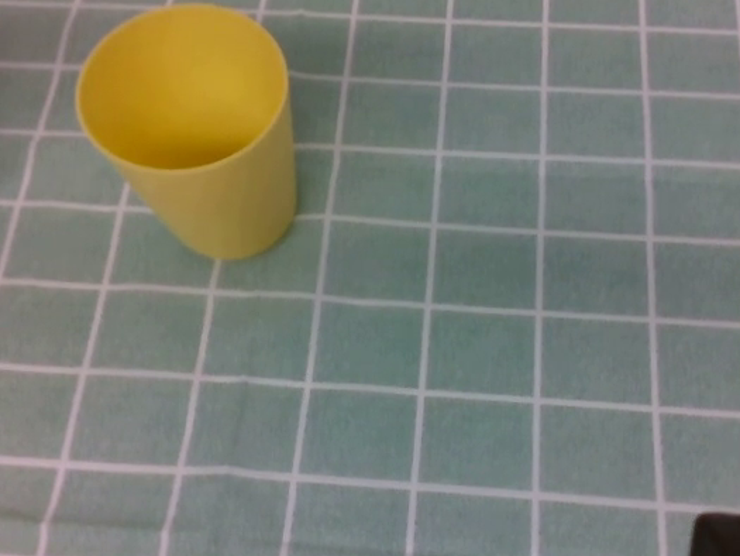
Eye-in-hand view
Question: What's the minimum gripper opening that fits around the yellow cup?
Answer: Roughly 10.2 centimeters

